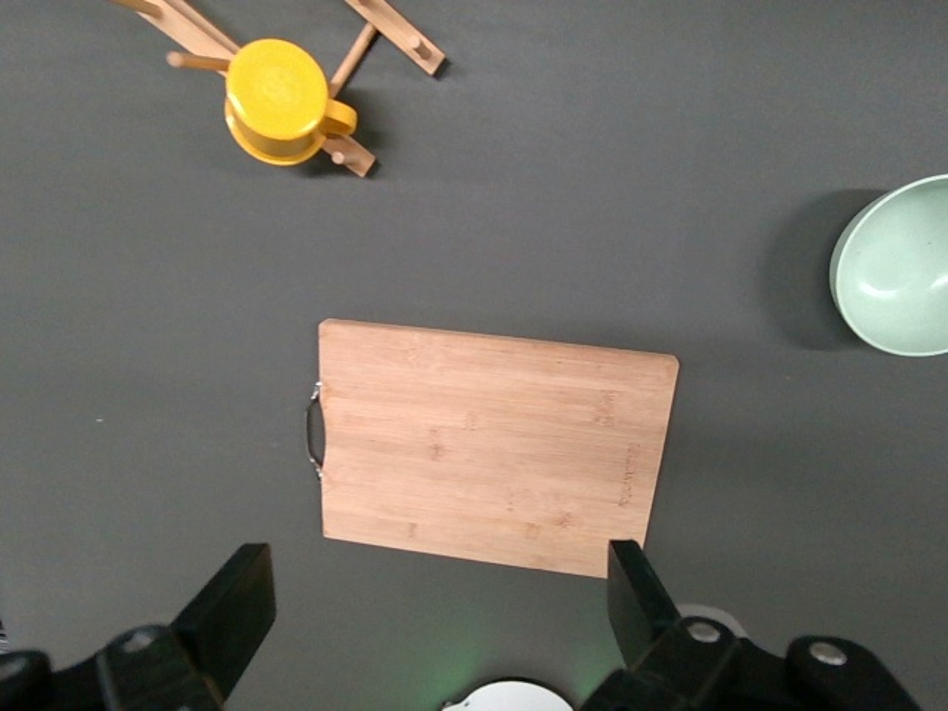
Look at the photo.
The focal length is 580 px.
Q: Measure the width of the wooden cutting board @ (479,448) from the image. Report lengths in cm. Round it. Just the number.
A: 32
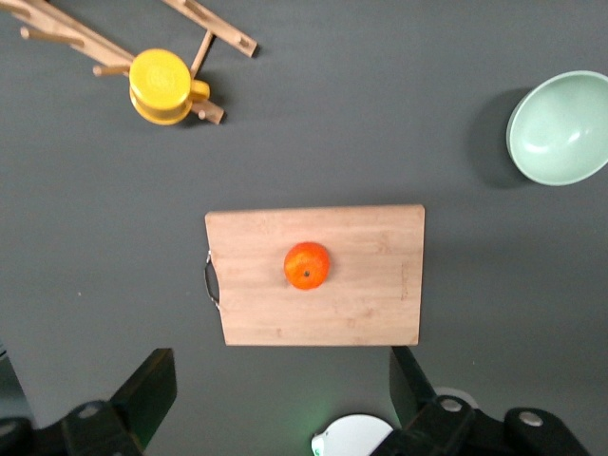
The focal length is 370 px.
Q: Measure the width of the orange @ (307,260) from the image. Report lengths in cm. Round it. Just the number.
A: 6
